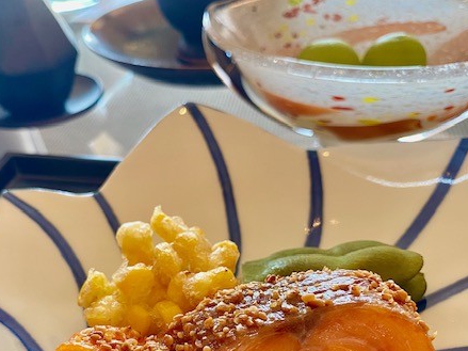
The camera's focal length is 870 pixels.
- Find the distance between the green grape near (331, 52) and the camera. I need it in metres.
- Around 0.316 m
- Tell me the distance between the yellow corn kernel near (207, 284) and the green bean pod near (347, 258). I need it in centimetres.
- Around 4.1 cm
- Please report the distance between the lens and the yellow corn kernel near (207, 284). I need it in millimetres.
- Around 231 mm
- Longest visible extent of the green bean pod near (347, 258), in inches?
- Around 1.9 in
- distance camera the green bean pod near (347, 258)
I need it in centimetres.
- Around 24.1 cm
